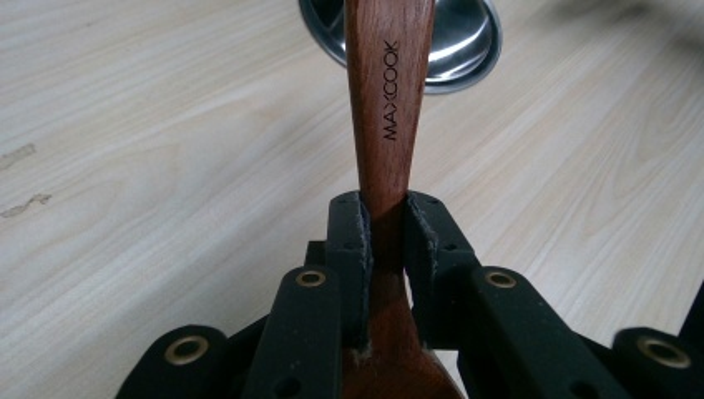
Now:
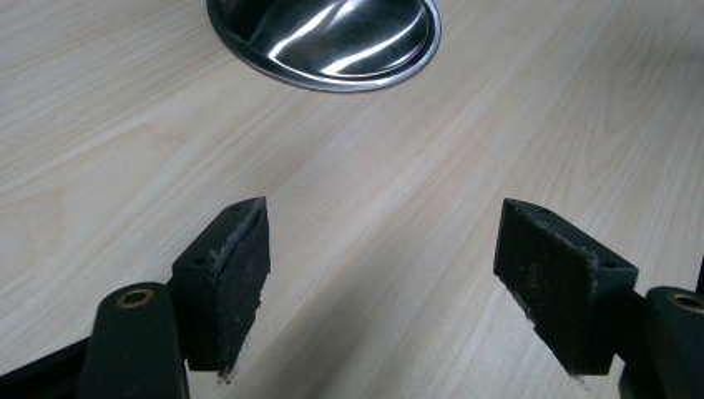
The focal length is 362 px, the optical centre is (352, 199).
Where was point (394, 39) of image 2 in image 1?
[459, 47]
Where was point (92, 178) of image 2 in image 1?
[200, 139]
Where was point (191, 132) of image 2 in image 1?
[281, 110]
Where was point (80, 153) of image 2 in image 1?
[191, 117]
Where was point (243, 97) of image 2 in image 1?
[325, 85]
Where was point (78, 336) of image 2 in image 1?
[190, 266]
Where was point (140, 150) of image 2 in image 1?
[239, 120]
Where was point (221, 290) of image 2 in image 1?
on the gripper
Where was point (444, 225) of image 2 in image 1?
[484, 221]
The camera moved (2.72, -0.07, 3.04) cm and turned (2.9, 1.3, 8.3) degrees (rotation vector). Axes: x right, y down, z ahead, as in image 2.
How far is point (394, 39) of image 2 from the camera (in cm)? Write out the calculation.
In image 1: (459, 47)
Lens distortion: small
Corrected for the turn = (459, 47) rotated by (-2.9, -1.3, -8.3) degrees = (427, 56)
Disparity in x = 427 − 394 = 33 px
Pixels from centre = 427 − 352 = 75 px
Depth = (focal length × move right − pixels from centre × move ahead) ÷ disparity = (362 × 2.72 − 75 × 3.04) ÷ 33 = (984.64 − 228) ÷ 33 = 756.64 ÷ 33 = 22.9 cm
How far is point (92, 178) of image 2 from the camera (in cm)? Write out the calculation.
In image 1: (200, 139)
Lens distortion: small
Corrected for the turn = (200, 139) rotated by (-2.9, -1.3, -8.3) degrees = (185, 180)
Disparity in x = 185 − 92 = 93 px
Pixels from centre = 185 − 352 = -167 px
Depth = (focal length × move right − pixels from centre × move ahead) ÷ disparity = (362 × 2.72 − (-167) × 3.04) ÷ 93 = (984.64 − (-507.68)) ÷ 93 = 1492.32 ÷ 93 = 16.0 cm
